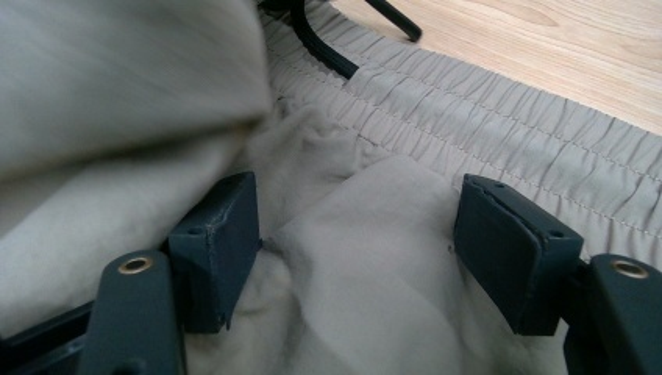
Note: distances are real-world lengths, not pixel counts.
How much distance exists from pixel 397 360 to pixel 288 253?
0.041 m

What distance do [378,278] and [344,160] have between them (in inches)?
1.62

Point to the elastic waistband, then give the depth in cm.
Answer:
(501, 132), 11.6 cm

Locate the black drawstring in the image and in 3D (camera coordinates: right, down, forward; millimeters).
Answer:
(319,47), at (-4, -61, 145)

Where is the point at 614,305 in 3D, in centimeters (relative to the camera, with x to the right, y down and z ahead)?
(4.6, 1.9, 5.4)

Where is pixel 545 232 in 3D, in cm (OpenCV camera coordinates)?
(4.3, 0.9, 6.7)

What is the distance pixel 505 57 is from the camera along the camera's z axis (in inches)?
5.90

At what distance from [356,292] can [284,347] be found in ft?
0.077

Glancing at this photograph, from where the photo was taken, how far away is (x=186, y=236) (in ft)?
0.223

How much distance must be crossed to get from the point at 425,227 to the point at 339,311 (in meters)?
0.035

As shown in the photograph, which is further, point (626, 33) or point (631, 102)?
point (626, 33)

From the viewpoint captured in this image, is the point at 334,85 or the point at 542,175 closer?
the point at 542,175

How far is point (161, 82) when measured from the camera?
0.248 ft

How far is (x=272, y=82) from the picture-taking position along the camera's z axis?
0.145m

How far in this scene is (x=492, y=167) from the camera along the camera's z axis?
0.113 meters

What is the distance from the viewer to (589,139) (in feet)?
0.373

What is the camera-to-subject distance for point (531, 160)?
0.365 feet

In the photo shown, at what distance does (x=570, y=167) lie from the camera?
10.7 cm

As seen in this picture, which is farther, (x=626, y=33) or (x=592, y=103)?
(x=626, y=33)
